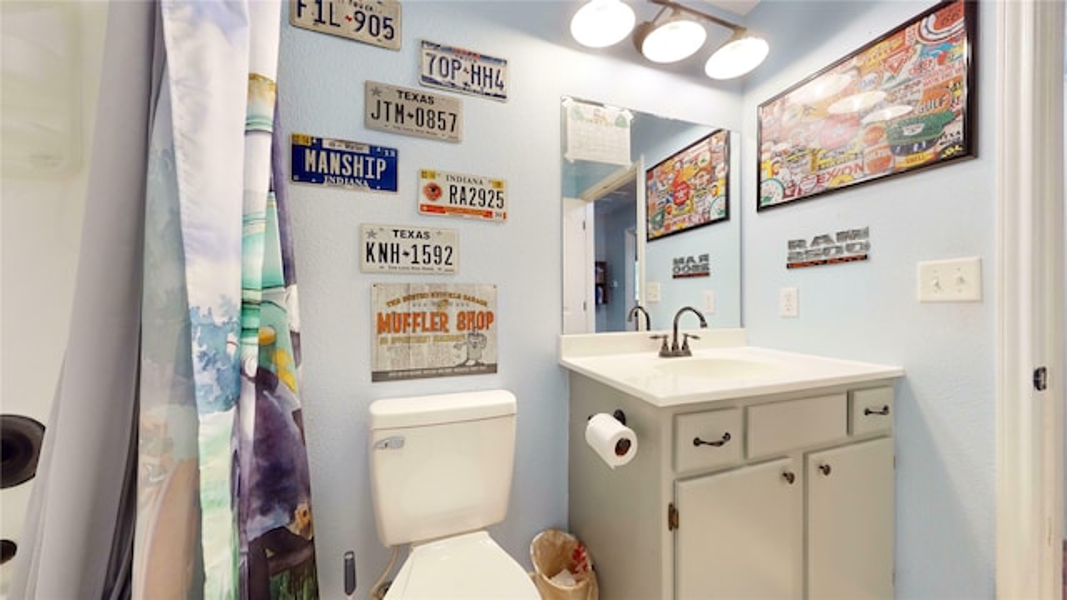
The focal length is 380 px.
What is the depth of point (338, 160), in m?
1.12
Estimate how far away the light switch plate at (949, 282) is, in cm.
102.5
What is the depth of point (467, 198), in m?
1.23
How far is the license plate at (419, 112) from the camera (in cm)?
117.7
